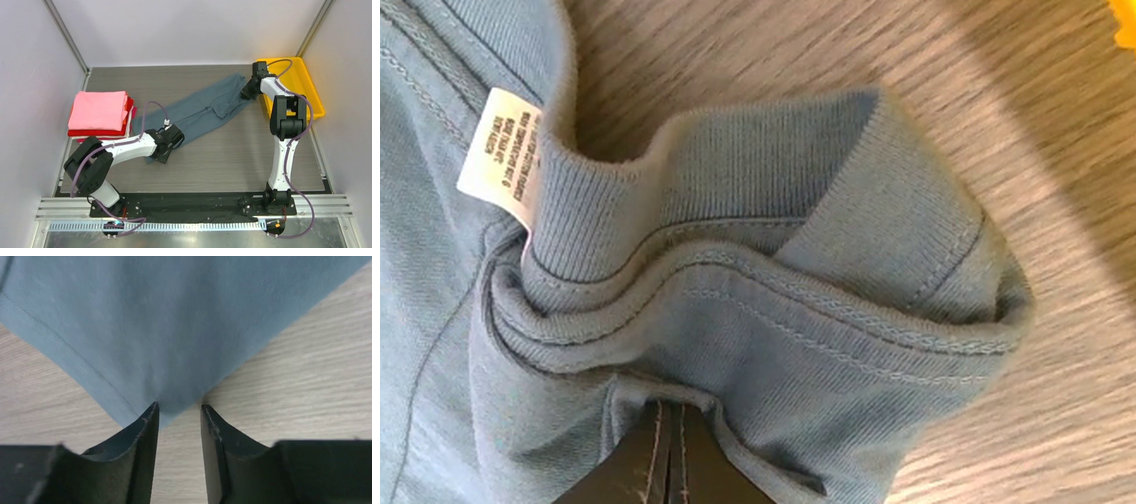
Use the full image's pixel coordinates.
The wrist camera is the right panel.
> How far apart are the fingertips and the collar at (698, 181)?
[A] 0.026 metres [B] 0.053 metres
B
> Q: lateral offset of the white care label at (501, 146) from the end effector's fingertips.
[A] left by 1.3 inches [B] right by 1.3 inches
A
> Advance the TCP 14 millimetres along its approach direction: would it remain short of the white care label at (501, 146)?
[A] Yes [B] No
A
